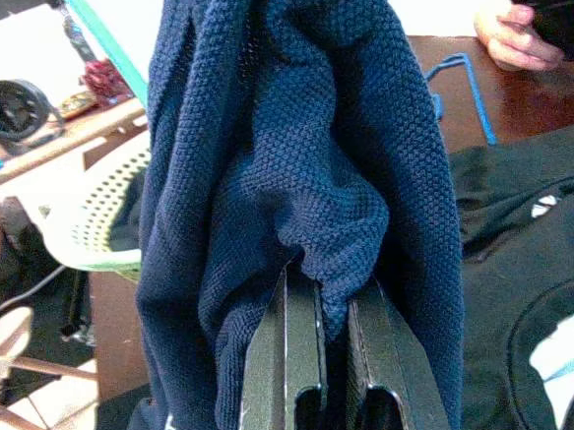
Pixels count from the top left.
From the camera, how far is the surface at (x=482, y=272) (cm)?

The distance from the camera to the surface at (x=482, y=272) is 26.9 cm.

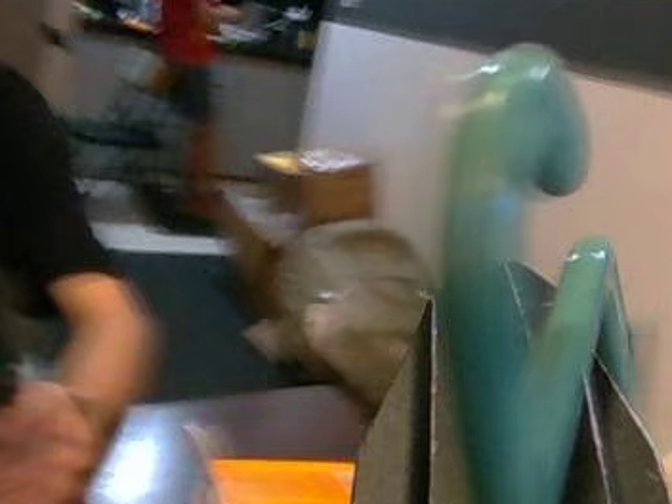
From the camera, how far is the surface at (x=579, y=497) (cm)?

The distance from the camera to the surface at (x=579, y=497) is 6.9 cm.

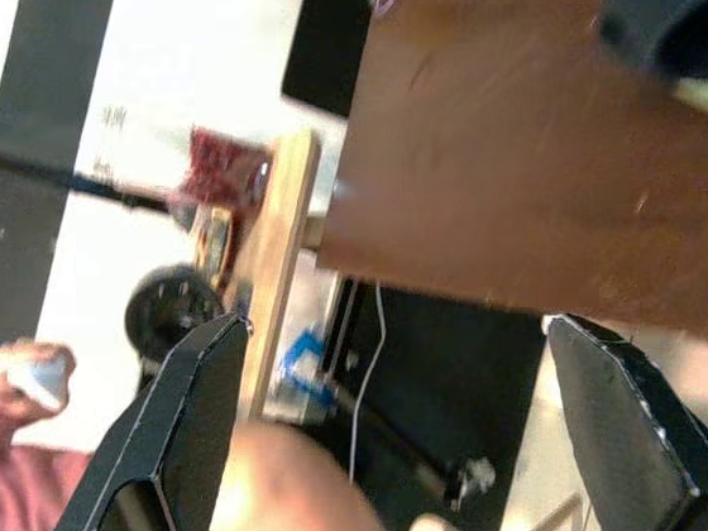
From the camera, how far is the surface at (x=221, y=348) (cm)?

The distance from the camera to the surface at (x=221, y=348) is 9.2 cm.

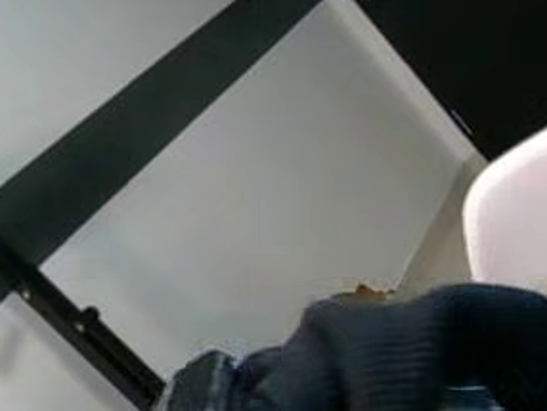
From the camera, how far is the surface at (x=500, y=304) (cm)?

The distance from the camera to the surface at (x=500, y=304) is 10.3 cm.

